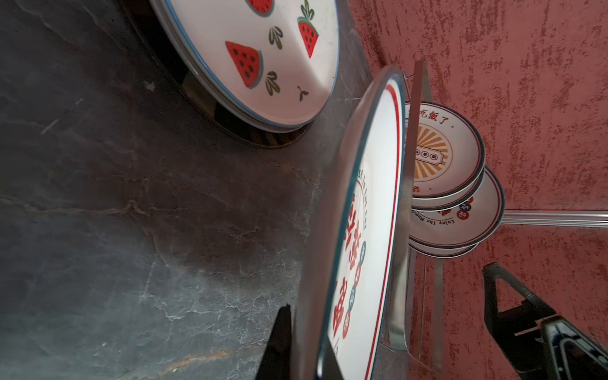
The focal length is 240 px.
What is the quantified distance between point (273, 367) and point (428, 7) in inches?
21.40

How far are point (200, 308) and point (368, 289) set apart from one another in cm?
13.2

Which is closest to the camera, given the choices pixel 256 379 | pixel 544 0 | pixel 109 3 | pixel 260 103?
pixel 256 379

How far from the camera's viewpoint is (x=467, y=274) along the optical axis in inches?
31.53

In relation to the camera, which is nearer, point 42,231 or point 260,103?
point 42,231

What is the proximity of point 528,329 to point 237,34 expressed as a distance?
405 millimetres

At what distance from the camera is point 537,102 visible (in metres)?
0.492

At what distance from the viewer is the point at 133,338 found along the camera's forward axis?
0.462ft

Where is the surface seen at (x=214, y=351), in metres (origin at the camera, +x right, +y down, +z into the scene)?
(-0.070, 0.116, 0.185)

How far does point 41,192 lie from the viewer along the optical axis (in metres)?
0.110

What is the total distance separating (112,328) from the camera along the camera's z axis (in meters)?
0.133

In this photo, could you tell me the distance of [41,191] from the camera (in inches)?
4.34

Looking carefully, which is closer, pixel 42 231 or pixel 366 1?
pixel 42 231

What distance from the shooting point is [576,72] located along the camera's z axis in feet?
1.411

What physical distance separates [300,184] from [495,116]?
1.732 ft

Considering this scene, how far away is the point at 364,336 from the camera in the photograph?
0.625 ft

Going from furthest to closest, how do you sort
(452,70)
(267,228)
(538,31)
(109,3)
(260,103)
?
(452,70), (538,31), (267,228), (260,103), (109,3)

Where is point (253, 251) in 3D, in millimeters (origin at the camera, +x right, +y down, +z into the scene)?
(-47, 53, 219)

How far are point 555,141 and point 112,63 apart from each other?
0.799 metres

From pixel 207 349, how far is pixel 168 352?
0.104 ft

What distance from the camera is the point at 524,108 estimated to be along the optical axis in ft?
1.672

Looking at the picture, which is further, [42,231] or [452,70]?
[452,70]

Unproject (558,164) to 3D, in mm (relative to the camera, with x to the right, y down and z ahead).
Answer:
(627, -60, 602)
